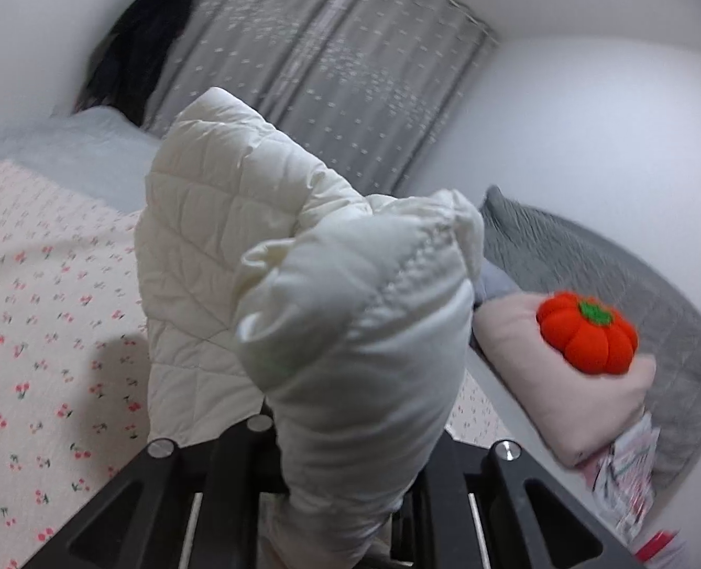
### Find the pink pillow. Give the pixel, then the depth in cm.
(557,389), 65cm

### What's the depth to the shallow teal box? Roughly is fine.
I can't see the shallow teal box here.

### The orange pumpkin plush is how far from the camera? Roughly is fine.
65cm

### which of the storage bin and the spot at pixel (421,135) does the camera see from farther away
I don't see any storage bin in this image.

